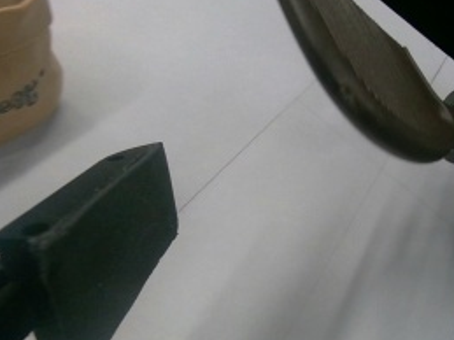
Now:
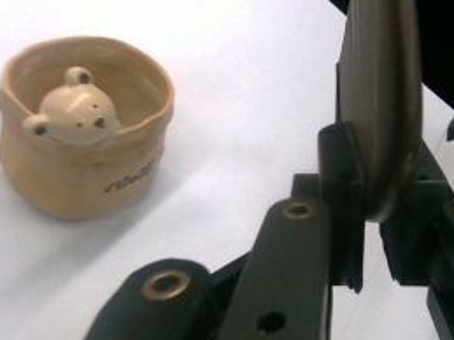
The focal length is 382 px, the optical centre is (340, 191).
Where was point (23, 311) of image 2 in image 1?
out of view
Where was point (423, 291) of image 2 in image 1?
hidden
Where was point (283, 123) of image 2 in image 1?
[235, 60]
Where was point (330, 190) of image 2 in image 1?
moved
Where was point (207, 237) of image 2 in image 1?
hidden
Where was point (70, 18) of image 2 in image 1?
out of view
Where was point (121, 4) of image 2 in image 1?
out of view
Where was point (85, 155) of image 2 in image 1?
out of view
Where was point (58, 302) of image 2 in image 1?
out of view
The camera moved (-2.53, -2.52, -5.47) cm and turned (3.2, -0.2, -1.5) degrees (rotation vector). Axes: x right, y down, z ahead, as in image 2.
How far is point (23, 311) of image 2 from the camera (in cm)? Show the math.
In image 1: out of view, so can't triangulate
Estimated depth ≈ 19.6 cm
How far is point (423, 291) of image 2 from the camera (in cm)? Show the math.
In image 1: hidden, so can't triangulate
Estimated depth ≈ 34.4 cm
